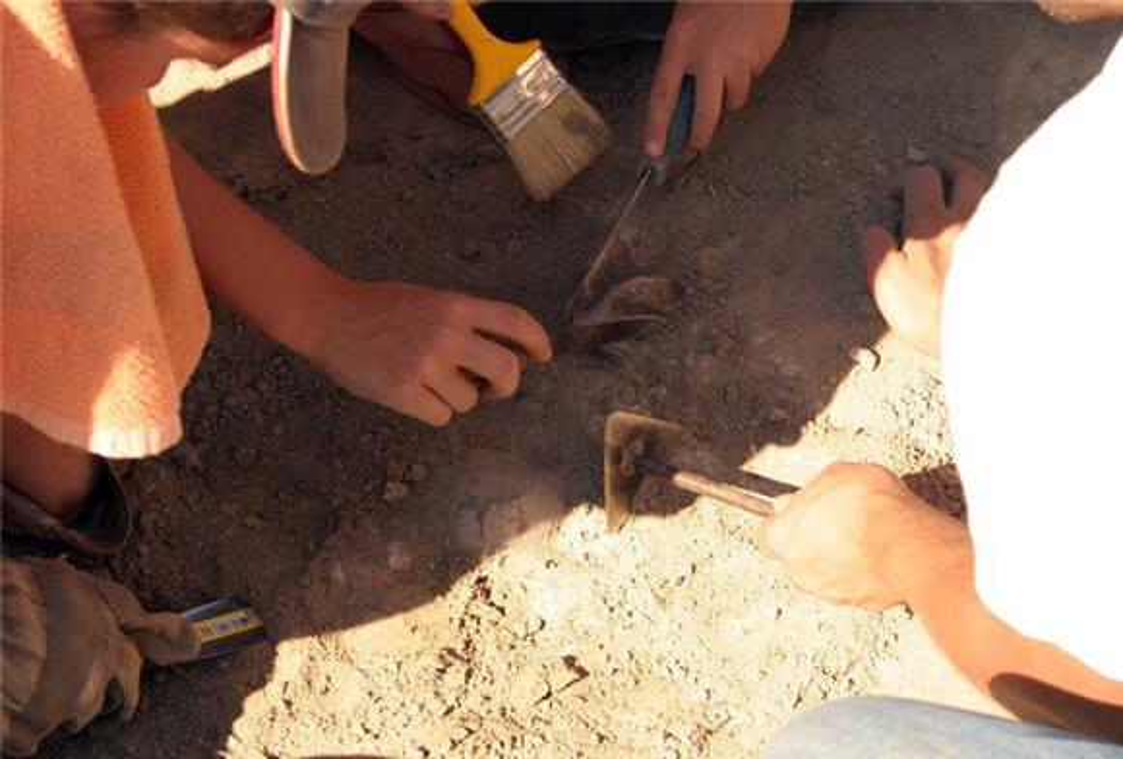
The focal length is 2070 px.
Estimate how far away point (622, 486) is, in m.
1.356
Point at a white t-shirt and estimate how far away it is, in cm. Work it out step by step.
Pixel: (1048, 378)
Endpoints: (1042, 639), (1118, 47)
Span in the image = sqrt((1118 - 1042)^2 + (639 - 47)^2) = 597 px
True span: about 28.7 cm
Distance = focal length * true span / span in the image = 2070 * 28.7 / 597 = 99.5 cm
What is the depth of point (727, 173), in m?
1.491
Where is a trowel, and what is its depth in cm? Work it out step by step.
Pixel: (643, 182)
Endpoints: (568, 318), (694, 78)
Span in the image = sqrt((694 - 568)^2 + (318 - 78)^2) = 271 px
True span: about 18.5 cm
Distance = focal length * true span / span in the image = 2070 * 18.5 / 271 = 141.3 cm
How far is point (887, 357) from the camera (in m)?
1.425
